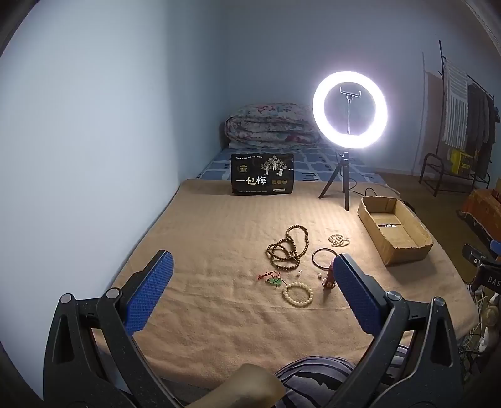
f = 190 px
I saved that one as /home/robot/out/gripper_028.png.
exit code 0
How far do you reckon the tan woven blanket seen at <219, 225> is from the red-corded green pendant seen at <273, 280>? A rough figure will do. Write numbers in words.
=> Two hundred forty-four millimetres.
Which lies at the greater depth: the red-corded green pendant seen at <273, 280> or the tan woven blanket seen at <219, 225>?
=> The tan woven blanket.
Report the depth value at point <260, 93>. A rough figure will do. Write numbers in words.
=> One thousand five hundred ninety millimetres.
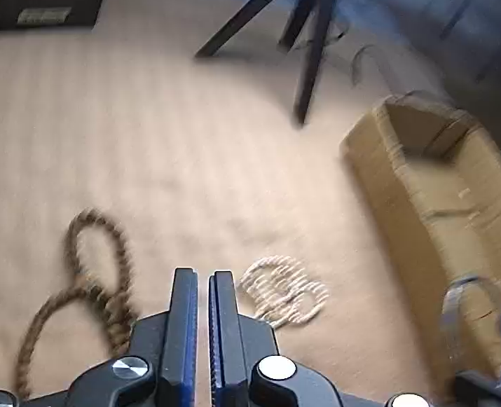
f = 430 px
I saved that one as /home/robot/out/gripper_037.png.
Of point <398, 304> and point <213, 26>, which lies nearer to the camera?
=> Point <398, 304>.
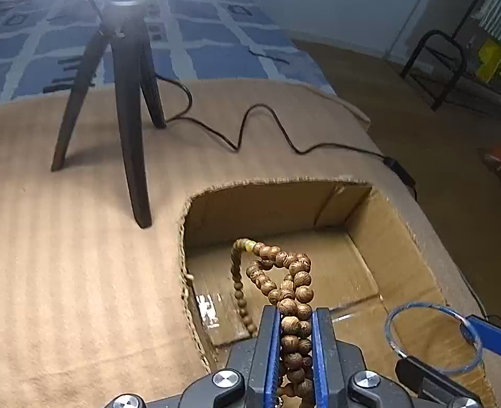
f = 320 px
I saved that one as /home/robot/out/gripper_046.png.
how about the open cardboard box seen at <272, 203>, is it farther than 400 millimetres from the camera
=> No.
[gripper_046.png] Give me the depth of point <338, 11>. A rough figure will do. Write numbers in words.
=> One thousand four hundred sixty-seven millimetres.
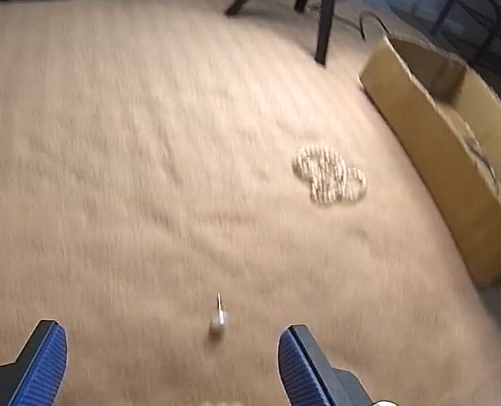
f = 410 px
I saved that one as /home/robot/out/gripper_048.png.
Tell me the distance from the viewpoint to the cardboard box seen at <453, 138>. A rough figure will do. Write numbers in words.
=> Three hundred six millimetres.
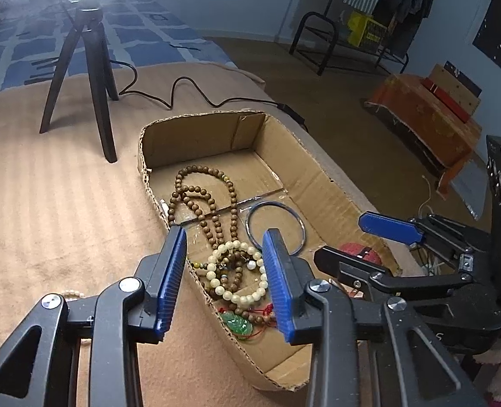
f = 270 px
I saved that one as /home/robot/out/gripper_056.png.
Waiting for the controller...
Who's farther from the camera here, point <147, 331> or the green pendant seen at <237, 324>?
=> The green pendant seen at <237, 324>.
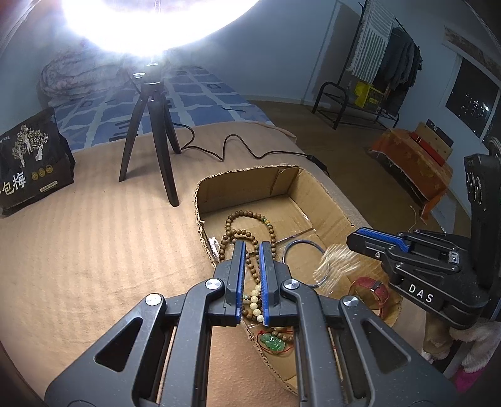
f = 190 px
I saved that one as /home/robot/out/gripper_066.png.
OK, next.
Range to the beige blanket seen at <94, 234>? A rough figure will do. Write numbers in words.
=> Two hundred one millimetres.
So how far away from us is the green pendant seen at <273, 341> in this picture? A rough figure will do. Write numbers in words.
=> One hundred fifty-eight millimetres.
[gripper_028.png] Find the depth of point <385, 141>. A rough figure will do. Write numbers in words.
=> One thousand six hundred fifty-five millimetres.
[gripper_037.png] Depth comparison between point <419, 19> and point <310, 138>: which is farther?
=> Point <419, 19>.
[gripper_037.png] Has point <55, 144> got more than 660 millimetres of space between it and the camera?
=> No.
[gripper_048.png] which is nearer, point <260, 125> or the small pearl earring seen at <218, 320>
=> The small pearl earring seen at <218, 320>.
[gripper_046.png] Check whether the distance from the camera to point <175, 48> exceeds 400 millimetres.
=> Yes.
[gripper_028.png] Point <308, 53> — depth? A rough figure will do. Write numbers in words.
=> One thousand three hundred thirty-one millimetres.
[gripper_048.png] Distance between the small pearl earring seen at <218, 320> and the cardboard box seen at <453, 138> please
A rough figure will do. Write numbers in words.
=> Two hundred thirty-nine millimetres.
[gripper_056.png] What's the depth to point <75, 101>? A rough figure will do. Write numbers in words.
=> Three hundred twelve millimetres.
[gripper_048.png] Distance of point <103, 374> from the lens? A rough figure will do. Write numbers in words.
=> One hundred seventy millimetres.
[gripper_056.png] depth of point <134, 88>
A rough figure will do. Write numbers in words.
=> Three hundred seventy-one millimetres.
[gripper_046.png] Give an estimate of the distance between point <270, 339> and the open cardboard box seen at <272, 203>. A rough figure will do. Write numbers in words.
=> One hundred fifty-six millimetres.
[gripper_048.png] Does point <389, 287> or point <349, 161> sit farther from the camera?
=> Point <349, 161>.
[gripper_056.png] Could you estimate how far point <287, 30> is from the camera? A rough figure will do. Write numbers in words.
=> One thousand seven hundred seventy-six millimetres.
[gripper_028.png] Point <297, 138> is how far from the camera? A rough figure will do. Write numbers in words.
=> One thousand three hundred nineteen millimetres.
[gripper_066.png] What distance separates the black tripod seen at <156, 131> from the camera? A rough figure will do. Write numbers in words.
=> Two hundred twenty-three millimetres.
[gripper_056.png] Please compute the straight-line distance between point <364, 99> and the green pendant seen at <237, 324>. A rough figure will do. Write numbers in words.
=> One thousand seven hundred sixty-eight millimetres.
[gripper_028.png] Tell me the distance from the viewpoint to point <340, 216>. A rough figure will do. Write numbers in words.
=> Five hundred ninety-two millimetres.
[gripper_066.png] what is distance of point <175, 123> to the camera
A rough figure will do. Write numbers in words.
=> Four hundred forty-four millimetres.
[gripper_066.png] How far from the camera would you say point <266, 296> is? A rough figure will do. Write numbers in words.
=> Seventy-four millimetres.
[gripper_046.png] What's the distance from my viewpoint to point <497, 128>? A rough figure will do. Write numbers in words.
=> One thousand six hundred eighty-five millimetres.
